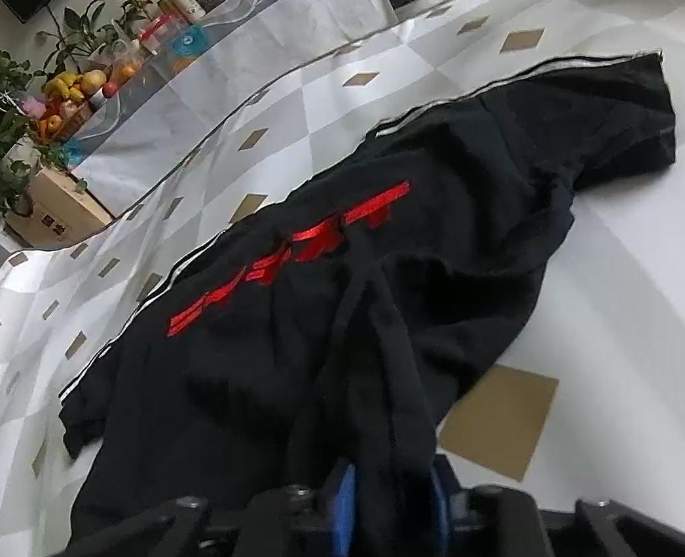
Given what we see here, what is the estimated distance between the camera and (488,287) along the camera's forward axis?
0.208 metres

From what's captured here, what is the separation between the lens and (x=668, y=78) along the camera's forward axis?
0.256m

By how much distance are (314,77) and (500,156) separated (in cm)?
55.2

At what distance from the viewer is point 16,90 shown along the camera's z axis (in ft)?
4.977

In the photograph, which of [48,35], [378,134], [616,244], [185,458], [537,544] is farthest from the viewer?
[48,35]

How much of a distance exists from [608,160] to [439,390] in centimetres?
15.0

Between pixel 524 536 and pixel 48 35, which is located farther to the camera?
pixel 48 35

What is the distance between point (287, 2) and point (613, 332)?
156.7 centimetres

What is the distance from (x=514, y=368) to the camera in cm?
19.1

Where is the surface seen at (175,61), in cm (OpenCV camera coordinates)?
(-56.8, -74.3, 147.2)

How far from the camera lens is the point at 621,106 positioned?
0.248m

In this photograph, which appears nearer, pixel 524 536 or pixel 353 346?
pixel 524 536

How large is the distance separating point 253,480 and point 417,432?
0.129 metres

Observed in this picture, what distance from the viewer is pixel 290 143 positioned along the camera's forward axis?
593 millimetres

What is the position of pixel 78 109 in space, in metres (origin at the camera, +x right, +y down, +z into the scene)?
(-0.973, -0.654, 1.541)

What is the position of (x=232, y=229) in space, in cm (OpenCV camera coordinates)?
(-10.3, -4.7, 45.3)

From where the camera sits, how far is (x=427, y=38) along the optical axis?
0.652m

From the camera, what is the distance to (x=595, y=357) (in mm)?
172

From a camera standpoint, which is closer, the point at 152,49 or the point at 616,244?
the point at 616,244

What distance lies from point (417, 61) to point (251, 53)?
1.089 metres

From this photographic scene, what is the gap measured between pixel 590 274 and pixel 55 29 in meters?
2.126

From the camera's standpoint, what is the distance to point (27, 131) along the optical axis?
4.984 feet

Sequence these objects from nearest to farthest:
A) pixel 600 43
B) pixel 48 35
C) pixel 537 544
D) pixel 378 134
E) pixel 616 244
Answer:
pixel 537 544
pixel 616 244
pixel 600 43
pixel 378 134
pixel 48 35
